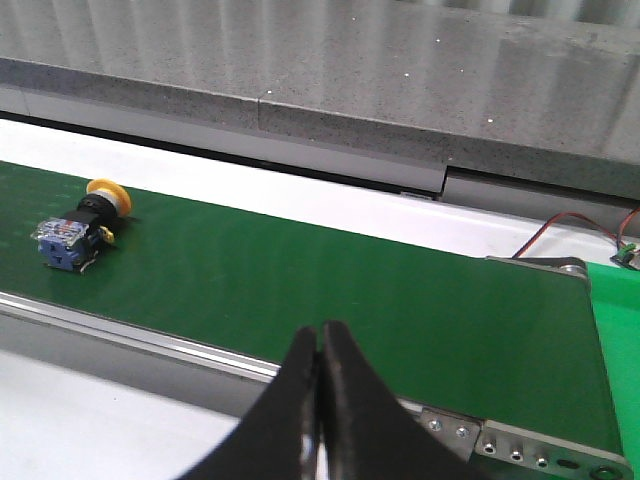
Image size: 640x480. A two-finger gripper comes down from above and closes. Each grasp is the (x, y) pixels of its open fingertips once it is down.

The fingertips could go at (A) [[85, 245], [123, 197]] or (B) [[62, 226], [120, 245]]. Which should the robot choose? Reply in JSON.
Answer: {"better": "B", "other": "finger_hits_object"}

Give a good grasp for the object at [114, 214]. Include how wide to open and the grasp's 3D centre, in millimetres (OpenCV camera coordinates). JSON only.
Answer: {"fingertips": [[34, 260], [137, 207]], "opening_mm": 90, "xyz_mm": [-181, 3, 396]}

